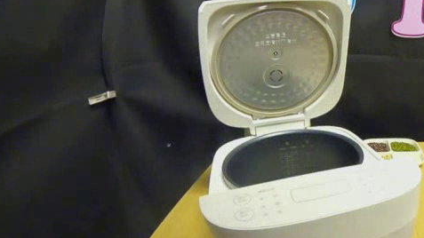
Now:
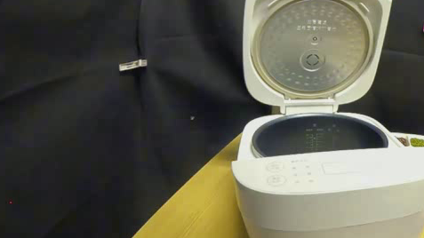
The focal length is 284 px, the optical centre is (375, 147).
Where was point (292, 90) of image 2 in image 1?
[260, 109]
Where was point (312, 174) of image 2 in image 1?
[283, 203]
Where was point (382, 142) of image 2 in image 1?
[357, 155]
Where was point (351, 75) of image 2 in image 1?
[319, 86]
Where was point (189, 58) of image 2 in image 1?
[158, 83]
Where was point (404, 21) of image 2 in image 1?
[371, 23]
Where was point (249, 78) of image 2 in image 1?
[213, 102]
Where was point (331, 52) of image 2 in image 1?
[294, 66]
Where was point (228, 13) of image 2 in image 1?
[190, 34]
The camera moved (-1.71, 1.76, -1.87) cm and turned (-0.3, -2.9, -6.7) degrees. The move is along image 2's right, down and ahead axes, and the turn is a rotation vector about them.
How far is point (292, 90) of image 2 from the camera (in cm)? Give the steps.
In image 1: (260, 109)
Lens distortion: too large to triangulate
Depth by eye ≈ 49.0 cm
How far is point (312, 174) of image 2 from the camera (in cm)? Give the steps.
In image 1: (283, 203)
Lens distortion: too large to triangulate
Depth by eye ≈ 26.9 cm
